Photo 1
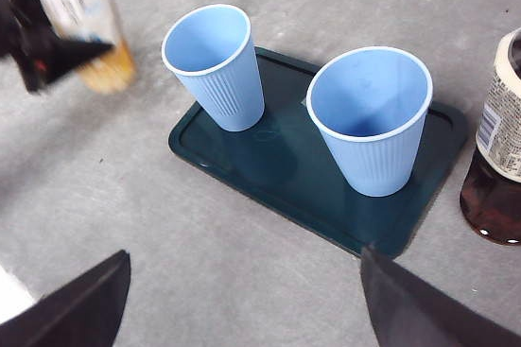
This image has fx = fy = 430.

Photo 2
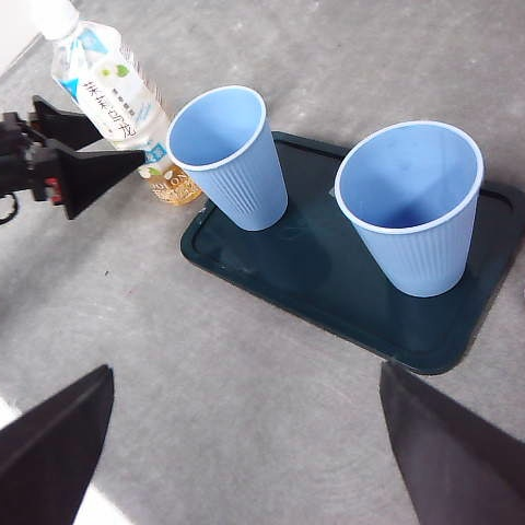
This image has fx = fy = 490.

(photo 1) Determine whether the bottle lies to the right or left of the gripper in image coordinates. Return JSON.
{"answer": "right"}
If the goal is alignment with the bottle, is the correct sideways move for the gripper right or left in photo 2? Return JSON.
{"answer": "left"}
